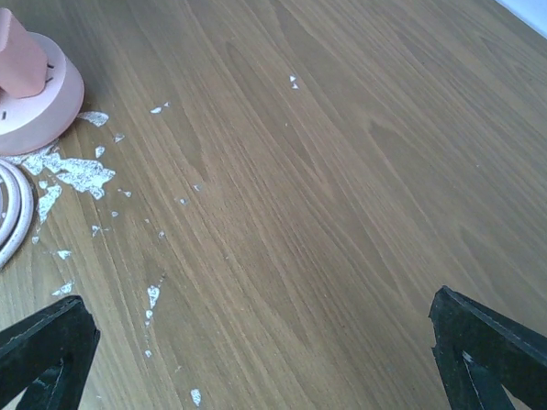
Within the frame, could more equal-width items be lined up side by side to the right of the small pink block @ <1, 48> than to its left?
yes
Which side of the image is free of the small pink block @ <1, 48>, left or right?
right
